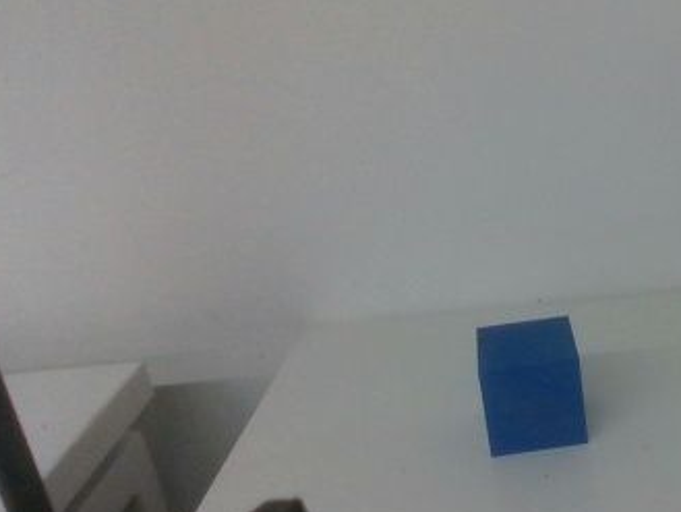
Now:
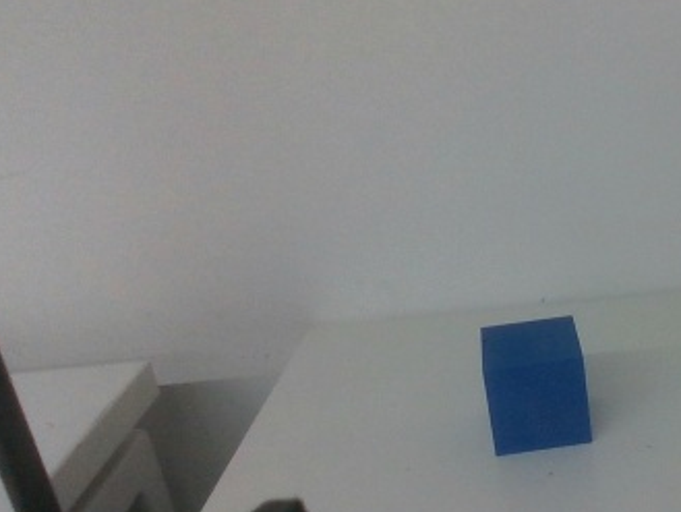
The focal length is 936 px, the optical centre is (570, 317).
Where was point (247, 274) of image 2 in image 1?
[242, 275]
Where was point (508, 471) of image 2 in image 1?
[503, 472]
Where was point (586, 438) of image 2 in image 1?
[582, 439]
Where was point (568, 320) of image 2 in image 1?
[564, 320]
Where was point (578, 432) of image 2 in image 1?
[574, 433]
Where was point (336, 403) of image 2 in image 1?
[331, 404]
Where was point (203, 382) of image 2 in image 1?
[198, 383]
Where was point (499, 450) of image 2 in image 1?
[495, 451]
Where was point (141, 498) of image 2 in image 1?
[136, 499]
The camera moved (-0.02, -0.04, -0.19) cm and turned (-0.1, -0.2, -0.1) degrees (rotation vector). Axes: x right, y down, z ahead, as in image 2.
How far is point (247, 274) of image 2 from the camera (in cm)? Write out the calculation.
Same point in image 1: (242, 275)
Lens distortion: small
With the camera's turn undone = (242, 275) rotated by (0.1, 0.2, 0.1) degrees = (246, 273)
Shift in x = 246 - 247 = -1 px, too small to triangulate
Depth by eye ≈ 66.0 cm
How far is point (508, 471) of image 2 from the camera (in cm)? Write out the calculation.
Same point in image 1: (503, 472)
Lens distortion: small
With the camera's turn undone = (503, 472) rotated by (0.1, 0.2, 0.1) degrees = (506, 470)
Shift in x = 506 - 508 = -2 px, too small to triangulate
Depth by eye ≈ 47.9 cm
